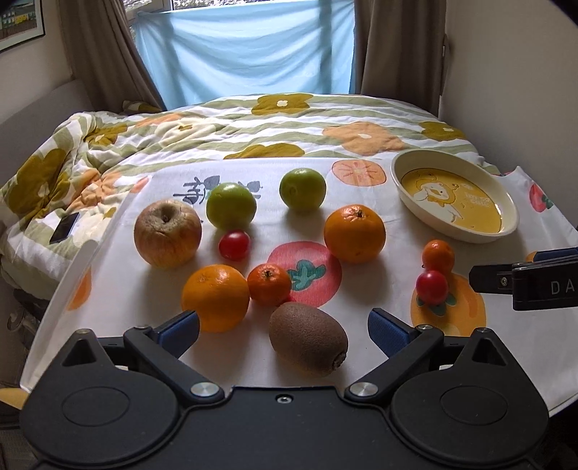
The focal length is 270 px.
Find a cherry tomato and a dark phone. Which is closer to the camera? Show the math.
Cherry tomato: at (234, 245), depth ≈ 26.2 cm
Dark phone: at (65, 228), depth ≈ 61.5 cm
Compare the depths: 26.2 < 61.5
Answer: cherry tomato
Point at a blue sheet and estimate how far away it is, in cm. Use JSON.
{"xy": [246, 51], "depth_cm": 123.0}
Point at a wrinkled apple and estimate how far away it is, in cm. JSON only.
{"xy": [167, 233], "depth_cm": 22.8}
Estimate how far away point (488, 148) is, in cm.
88.0
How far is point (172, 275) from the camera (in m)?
0.26
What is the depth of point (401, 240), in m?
0.28
